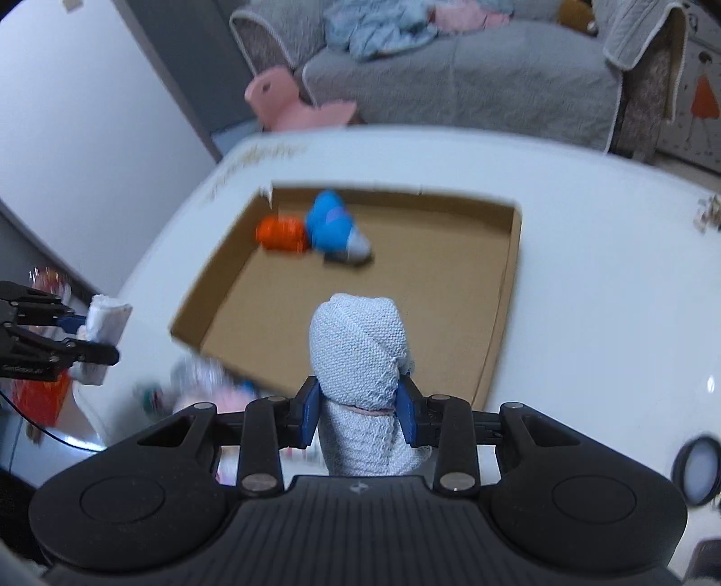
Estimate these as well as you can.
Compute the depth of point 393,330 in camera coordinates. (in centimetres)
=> 12 cm
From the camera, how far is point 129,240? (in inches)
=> 40 in
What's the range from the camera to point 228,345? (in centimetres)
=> 30 cm
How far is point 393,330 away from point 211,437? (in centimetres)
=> 7 cm
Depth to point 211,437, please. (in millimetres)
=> 78 mm
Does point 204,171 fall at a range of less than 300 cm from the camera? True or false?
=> true
